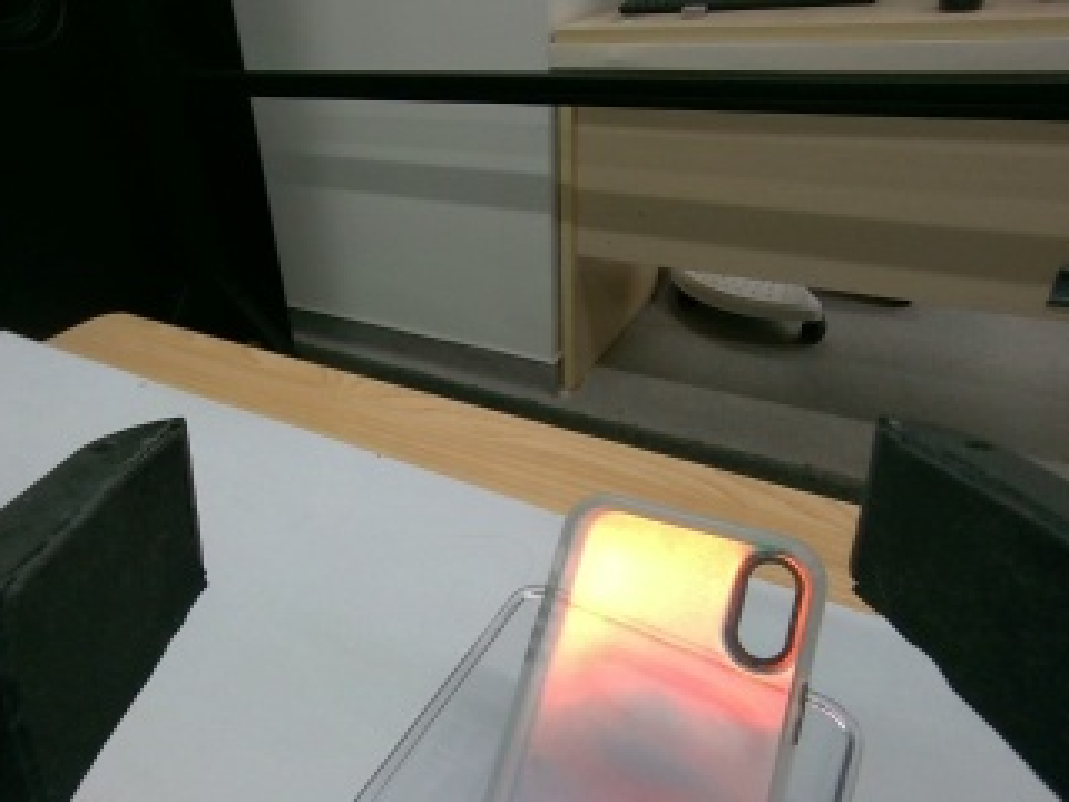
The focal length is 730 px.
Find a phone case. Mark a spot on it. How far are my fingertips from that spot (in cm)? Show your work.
Where the fingertips would meet: pixel (520, 442), depth ≈ 11.2 cm
Phone case: pixel (659, 710), depth ≈ 19.5 cm
Forward = object depth − fingertip depth = 19.5 − 11.2 = 8.3 cm
Right of the fingertips ≈ 4.4 cm
Down from the fingertips ≈ 7.7 cm
Straight-line distance = √(forward² + right² + down²) = √(8.3² + 4.4² + 7.7²) = 12.1 cm
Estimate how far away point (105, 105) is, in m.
1.415
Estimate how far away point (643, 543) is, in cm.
21.2
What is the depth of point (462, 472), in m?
0.431
